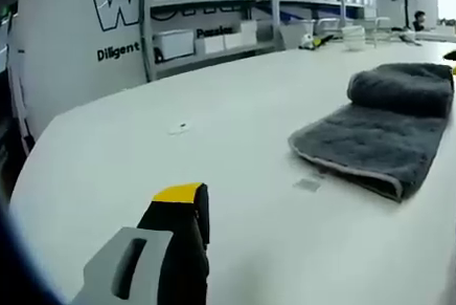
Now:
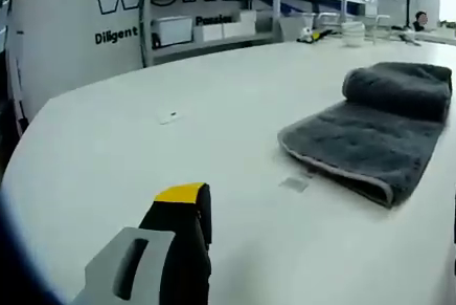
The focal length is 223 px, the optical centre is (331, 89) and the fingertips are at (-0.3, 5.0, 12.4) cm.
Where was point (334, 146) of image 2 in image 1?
[343, 147]
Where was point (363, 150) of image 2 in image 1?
[371, 149]
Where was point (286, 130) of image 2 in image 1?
[295, 135]
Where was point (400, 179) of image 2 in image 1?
[408, 174]
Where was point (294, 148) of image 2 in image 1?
[305, 151]
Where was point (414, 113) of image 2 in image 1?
[418, 111]
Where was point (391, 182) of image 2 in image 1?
[400, 177]
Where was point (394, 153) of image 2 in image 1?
[401, 150]
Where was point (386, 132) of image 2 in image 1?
[392, 131]
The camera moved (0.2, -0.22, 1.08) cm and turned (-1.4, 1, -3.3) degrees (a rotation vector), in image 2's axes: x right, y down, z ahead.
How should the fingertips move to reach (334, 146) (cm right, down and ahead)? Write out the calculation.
Match in image 1: (343, 147)
Lens distortion: small
Without the rotation = (343, 147) rotated by (1.4, -1, 3.3) degrees = (336, 142)
Shift in y = 142 - 146 = -4 px, too small to triangulate
Depth by eye: about 24.8 cm
Right of the camera = (x - centre x) * depth / focal length = (334 - 331) * 24.8 / 223 = 0.3 cm
Down from the camera = (y - centre y) * depth / focal length = (146 - 89) * 24.8 / 223 = 6.3 cm
From the fingertips = (right, down, depth) - fingertips = (0.3, 6.3, 24.8) - (-0.3, 5.0, 12.4) = (0.6, 1.3, 12.4) cm
Between the fingers? no
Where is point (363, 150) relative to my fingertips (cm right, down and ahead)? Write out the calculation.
Match in image 1: (371, 149)
Lens distortion: small
Without the rotation = (371, 149) rotated by (1.4, -1, 3.3) degrees = (363, 145)
Shift in y = 145 - 150 = -5 px, too small to triangulate
Depth by eye: about 24.0 cm
Right of the camera: about 3.5 cm
Down from the camera: about 6.8 cm
From the fingertips = (right, down, depth) - fingertips = (3.5, 6.8, 24.0) - (-0.3, 5.0, 12.4) = (3.8, 1.8, 11.6) cm
Between the fingers? no
